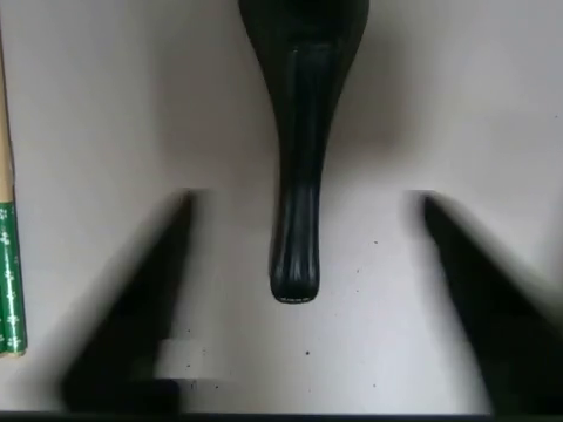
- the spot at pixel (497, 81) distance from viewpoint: 0.159 metres
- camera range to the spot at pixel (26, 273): 0.182 metres
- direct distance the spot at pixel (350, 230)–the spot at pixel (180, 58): 0.106 metres
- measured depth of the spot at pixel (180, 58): 0.160 metres
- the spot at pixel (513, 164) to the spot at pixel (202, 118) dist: 0.139 metres
